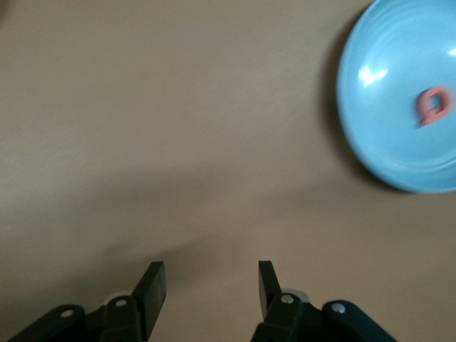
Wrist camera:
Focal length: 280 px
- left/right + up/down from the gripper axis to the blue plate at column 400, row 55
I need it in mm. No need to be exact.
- right 176 millimeters, then up 160 millimeters
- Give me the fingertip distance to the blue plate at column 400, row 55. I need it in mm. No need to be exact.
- 264 millimeters
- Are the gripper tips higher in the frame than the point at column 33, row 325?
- yes
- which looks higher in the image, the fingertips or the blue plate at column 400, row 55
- the blue plate at column 400, row 55
